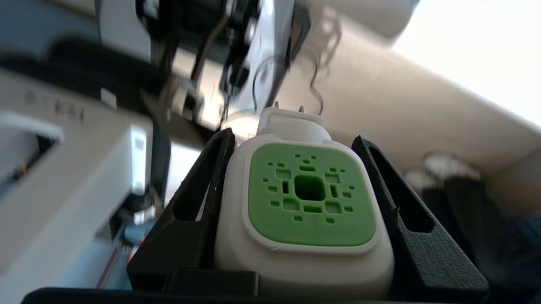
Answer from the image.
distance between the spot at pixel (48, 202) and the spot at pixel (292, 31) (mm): 725
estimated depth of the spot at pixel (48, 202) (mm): 249
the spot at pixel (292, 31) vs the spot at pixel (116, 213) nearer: spot at pixel (116, 213)
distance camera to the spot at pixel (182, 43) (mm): 860
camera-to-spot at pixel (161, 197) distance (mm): 434
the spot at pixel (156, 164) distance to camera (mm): 390
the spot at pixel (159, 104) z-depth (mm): 366
